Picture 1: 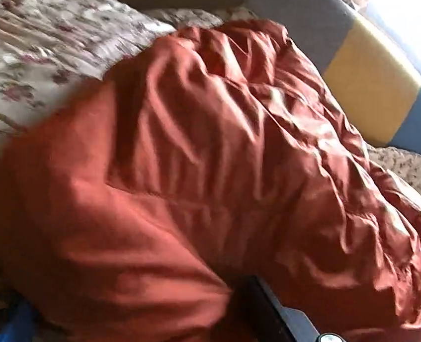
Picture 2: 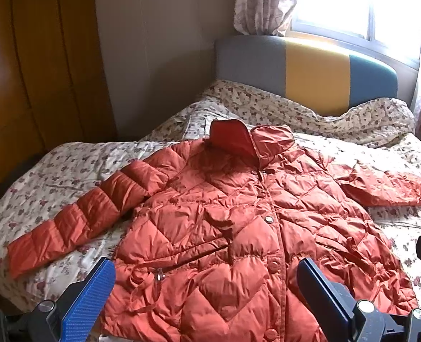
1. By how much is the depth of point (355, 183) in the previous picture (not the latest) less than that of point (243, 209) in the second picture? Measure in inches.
8.5in.
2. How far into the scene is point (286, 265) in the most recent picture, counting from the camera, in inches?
10.4in.
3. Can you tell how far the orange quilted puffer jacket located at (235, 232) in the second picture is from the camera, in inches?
12.7in.
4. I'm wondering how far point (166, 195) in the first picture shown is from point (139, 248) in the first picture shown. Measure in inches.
0.9in.
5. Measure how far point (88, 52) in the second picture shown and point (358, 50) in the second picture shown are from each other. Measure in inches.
73.9in.
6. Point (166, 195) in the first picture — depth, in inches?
4.1in.
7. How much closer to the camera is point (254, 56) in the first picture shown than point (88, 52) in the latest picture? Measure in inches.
43.1in.
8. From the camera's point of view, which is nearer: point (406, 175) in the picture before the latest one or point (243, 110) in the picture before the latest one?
Point (243, 110) in the picture before the latest one.
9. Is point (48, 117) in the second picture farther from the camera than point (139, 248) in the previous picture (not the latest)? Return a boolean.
True
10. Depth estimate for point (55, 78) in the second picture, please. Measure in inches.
41.9in.
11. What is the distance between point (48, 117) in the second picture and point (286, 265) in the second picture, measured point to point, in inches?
56.7in.
